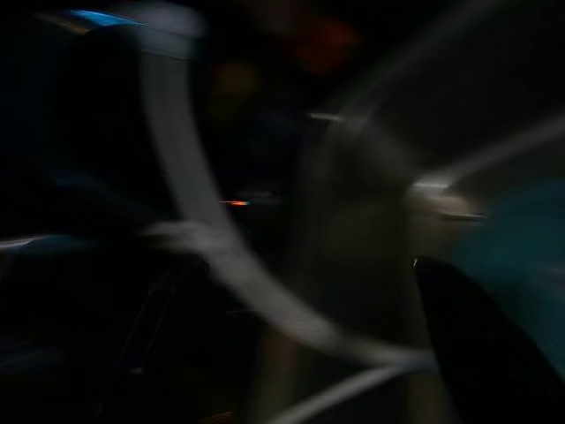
The surface at [455, 181] — depth? A rough figure will do.
507 millimeters
how far away is the surface at [418, 268] from the camera in this shot
A rough figure will do.
106 millimeters
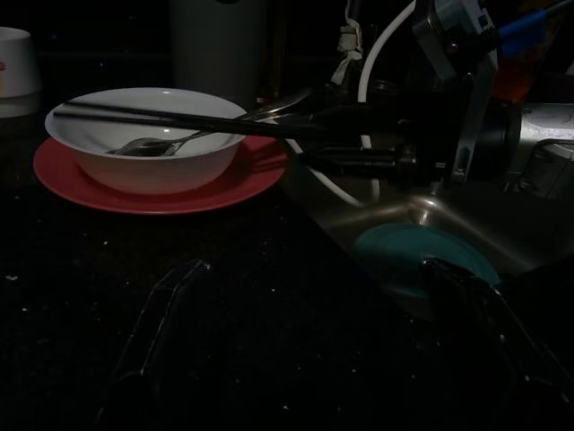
The surface at [278, 94] — depth? A rough figure will do.
561 millimeters
how far away is the surface at [184, 102] from the camera in this shot
A rough figure will do.
351 millimeters
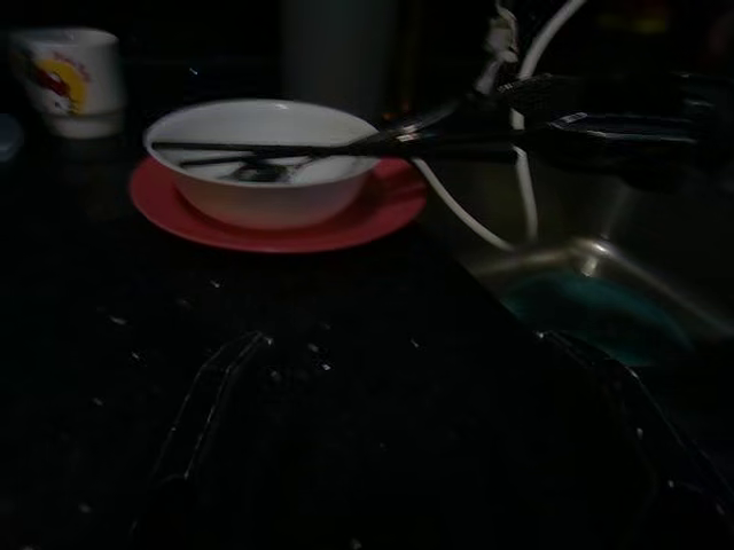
The surface at [328, 375] — depth? A rough figure will do.
222 millimeters
how far away is the surface at [85, 132] from the camera in this shot
A rough figure will do.
421 millimeters
